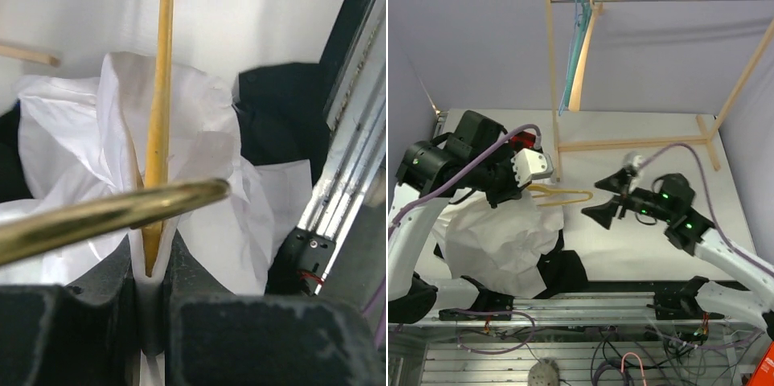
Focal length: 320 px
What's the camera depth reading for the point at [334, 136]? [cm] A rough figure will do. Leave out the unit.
44
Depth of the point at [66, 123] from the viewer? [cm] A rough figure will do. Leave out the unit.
28
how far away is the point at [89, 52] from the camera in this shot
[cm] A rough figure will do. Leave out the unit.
44
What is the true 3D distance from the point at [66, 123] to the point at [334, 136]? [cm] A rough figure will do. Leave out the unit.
35
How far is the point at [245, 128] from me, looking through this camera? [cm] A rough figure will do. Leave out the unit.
41
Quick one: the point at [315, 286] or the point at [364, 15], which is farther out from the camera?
point at [315, 286]
